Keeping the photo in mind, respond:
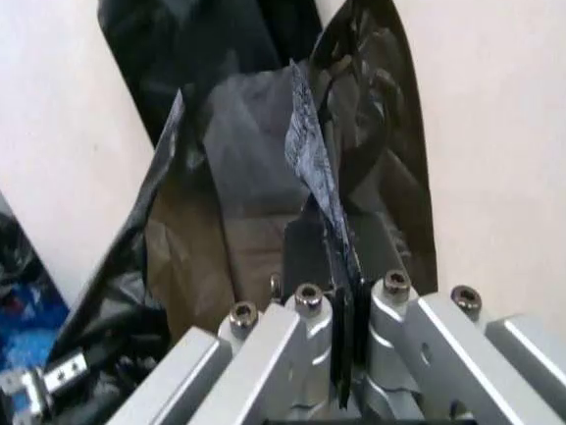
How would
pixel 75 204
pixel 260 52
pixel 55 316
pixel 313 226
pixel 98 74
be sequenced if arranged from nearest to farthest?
1. pixel 313 226
2. pixel 260 52
3. pixel 98 74
4. pixel 75 204
5. pixel 55 316

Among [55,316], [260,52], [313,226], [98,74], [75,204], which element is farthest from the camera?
[55,316]

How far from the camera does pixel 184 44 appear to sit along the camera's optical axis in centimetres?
38.2

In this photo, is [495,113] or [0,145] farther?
[0,145]

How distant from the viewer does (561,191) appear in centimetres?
40.4

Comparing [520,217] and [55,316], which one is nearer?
[520,217]

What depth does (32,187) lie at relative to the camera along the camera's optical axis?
2.082 feet

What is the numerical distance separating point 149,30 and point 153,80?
4.8cm

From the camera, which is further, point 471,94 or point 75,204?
point 75,204

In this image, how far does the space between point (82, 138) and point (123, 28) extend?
0.240 meters

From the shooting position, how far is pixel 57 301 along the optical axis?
80.7cm

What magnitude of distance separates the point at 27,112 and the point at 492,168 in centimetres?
74.5

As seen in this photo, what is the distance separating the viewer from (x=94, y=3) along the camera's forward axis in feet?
1.471

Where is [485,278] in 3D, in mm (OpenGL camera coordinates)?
(312, -76, -482)

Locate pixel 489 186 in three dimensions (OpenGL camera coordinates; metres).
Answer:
(0.282, 0.026, -0.424)

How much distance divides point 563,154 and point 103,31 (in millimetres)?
585

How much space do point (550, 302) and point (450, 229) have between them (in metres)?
0.183

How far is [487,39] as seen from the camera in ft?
1.165

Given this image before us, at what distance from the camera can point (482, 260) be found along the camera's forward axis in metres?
0.472

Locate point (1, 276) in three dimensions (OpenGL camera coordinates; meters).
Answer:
(-0.690, -0.117, -0.787)

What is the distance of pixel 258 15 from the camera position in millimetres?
349

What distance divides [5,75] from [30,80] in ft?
0.162

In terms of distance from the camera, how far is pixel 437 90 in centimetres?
39.0
